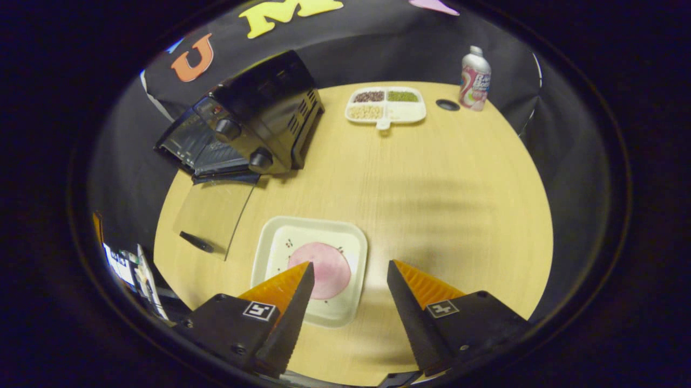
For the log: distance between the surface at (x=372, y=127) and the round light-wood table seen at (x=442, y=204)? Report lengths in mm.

190 mm.

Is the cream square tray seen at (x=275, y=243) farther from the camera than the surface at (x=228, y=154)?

No.

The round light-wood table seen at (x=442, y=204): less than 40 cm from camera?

Yes.

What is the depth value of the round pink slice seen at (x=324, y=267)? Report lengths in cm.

19 cm.

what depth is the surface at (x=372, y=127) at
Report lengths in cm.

28 cm.

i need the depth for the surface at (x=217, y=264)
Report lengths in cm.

23 cm.

